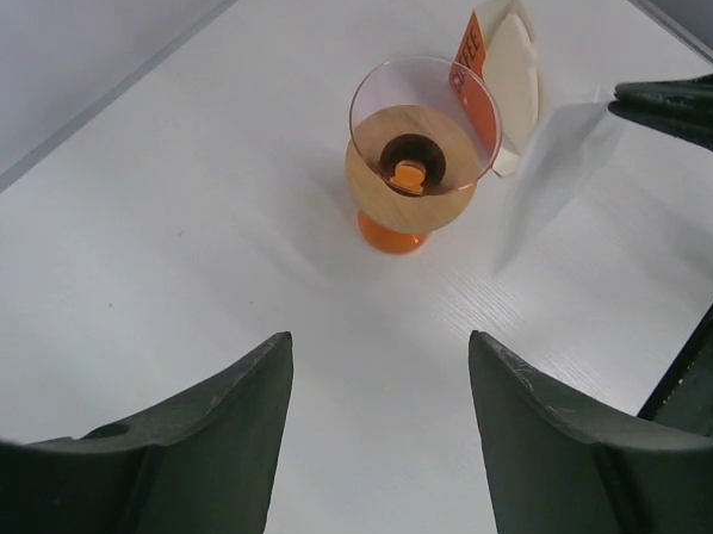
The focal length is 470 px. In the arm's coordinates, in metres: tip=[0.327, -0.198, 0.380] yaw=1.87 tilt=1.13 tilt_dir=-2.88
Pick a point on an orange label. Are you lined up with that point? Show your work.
Orange label: at (472, 53)
Spot straight below the gripper: (359, 385)
Offset right in the picture ≈ 0.117 m
Offset up in the picture ≈ 0.343 m
Picture right, in the arm's axes = (cos(yaw), sin(yaw)) = (cos(1.87), sin(1.87)) = (-0.295, 0.956)
Picture up, in the arm's axes = (-sin(yaw), cos(yaw)) = (-0.956, -0.295)
Move = offset right * picture right + offset up * picture up = 0.117 * (-0.295, 0.956) + 0.343 * (-0.956, -0.295) = (-0.362, 0.011) m
Goal = tip + move = (0.327, -0.198) + (-0.362, 0.011) = (-0.035, -0.187) m
Length of the move = sqrt((-0.362)^2 + 0.011^2) = 0.362 m
Lined up (within 0.02 m)? 0.362 >= 0.02, so no
